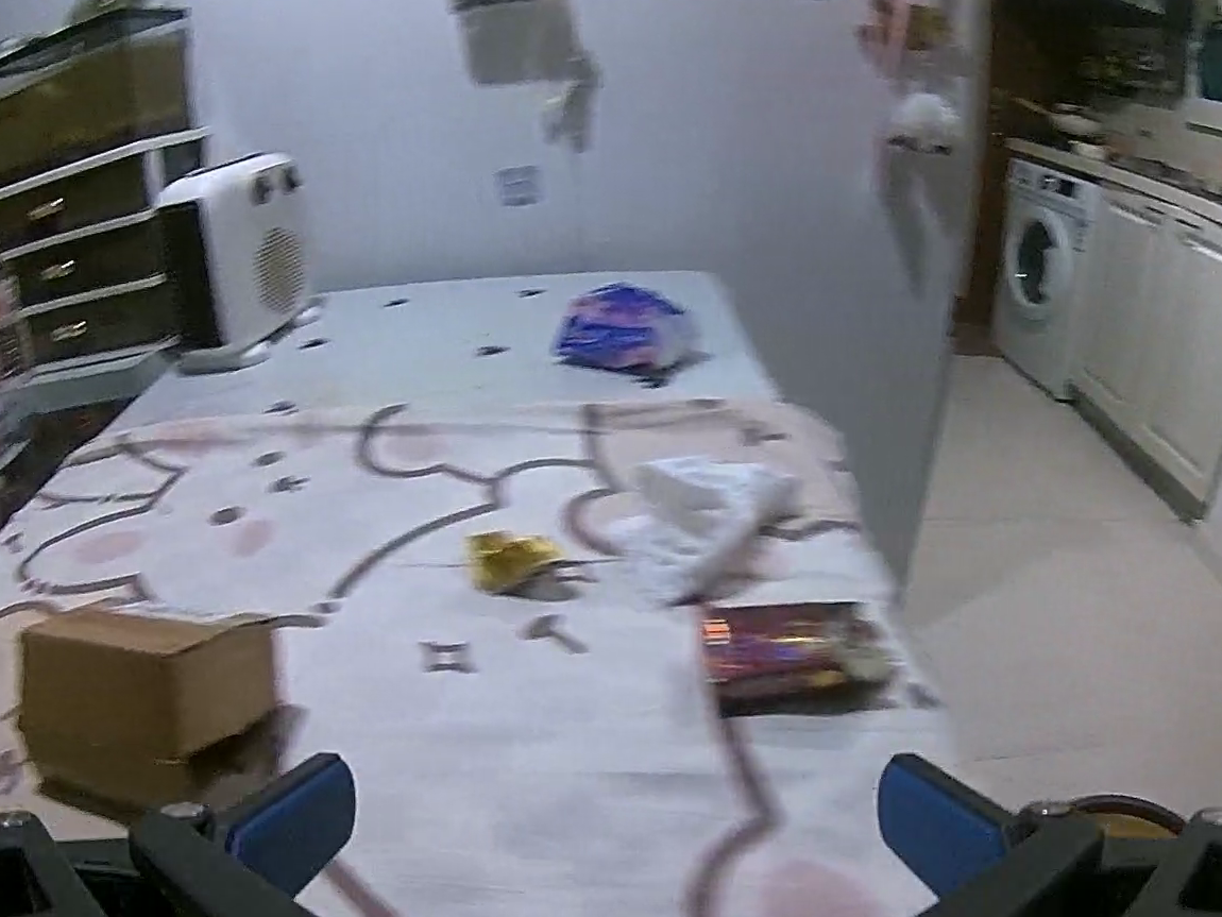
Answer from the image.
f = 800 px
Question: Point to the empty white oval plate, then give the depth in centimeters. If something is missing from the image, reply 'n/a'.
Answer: n/a

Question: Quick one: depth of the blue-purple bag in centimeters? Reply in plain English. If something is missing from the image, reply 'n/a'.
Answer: Approximately 74.6 cm.

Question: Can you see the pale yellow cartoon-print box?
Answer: No.

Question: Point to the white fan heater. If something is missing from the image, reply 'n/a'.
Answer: (241, 254)

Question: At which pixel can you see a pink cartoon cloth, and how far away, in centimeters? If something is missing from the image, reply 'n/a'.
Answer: (512, 759), 37.0 cm

